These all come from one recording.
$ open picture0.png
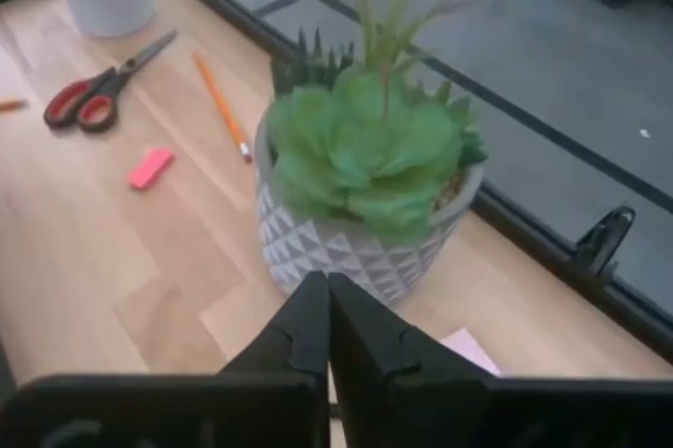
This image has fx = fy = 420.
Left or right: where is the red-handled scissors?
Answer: Left.
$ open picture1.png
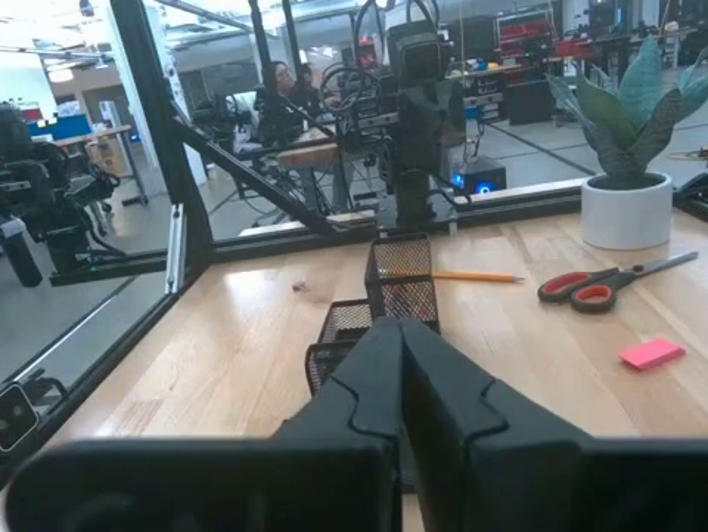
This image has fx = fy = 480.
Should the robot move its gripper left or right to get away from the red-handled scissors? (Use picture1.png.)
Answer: Left.
